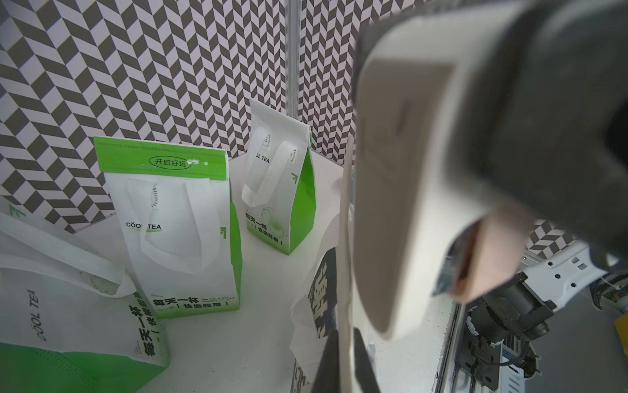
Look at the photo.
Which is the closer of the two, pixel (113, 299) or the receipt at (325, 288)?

Closer: the receipt at (325, 288)

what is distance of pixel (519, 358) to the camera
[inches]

Roughly 15.0in from the viewpoint.

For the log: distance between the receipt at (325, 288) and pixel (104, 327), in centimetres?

Around 27.4cm.

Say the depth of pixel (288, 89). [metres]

I'd say 0.730m.

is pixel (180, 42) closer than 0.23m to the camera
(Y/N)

N.

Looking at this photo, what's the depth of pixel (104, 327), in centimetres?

It's about 24.7cm away.

